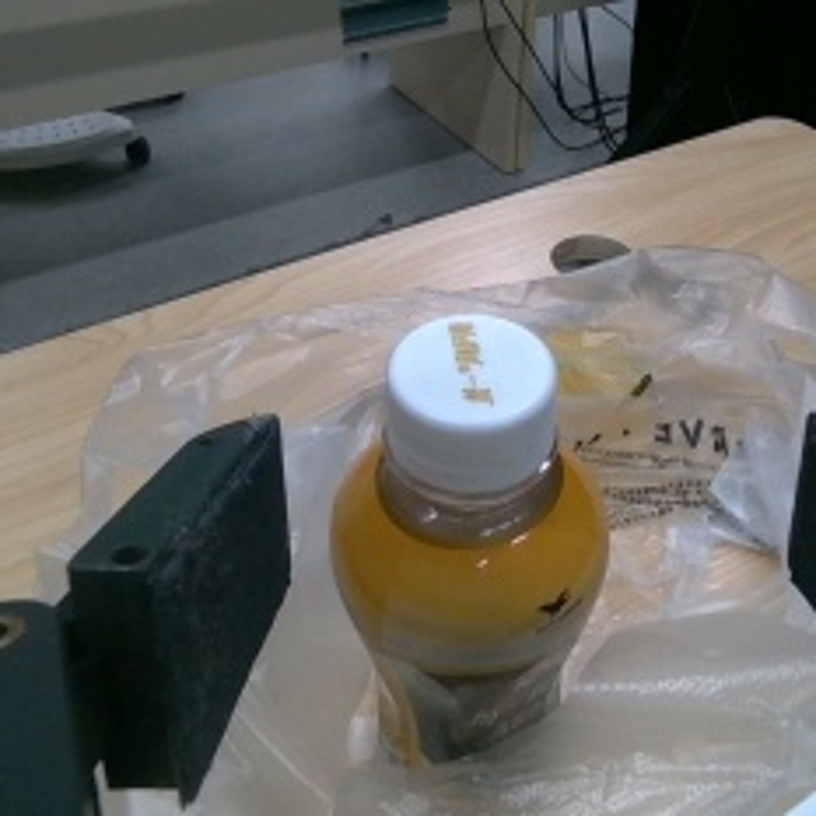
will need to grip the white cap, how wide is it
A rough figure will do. ~27 mm
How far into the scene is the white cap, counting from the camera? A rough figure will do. ~127 mm
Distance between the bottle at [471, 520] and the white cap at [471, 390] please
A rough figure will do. ~25 mm
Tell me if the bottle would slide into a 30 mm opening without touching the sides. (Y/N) N
